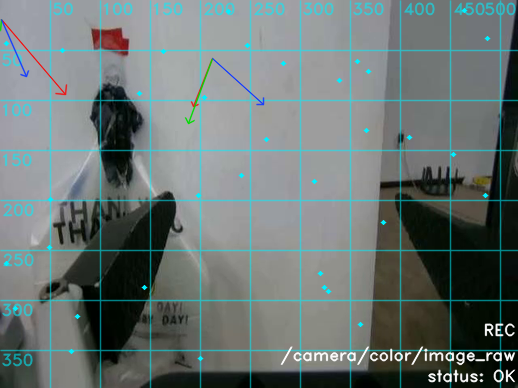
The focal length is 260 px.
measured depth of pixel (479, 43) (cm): 251.6
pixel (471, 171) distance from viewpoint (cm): 273.4
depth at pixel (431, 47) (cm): 248.7
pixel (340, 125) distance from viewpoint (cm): 51.3
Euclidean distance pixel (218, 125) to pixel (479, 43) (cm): 319.1
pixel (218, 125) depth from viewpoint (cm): 48.7
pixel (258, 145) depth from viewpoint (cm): 50.1
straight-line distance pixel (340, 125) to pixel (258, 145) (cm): 16.6
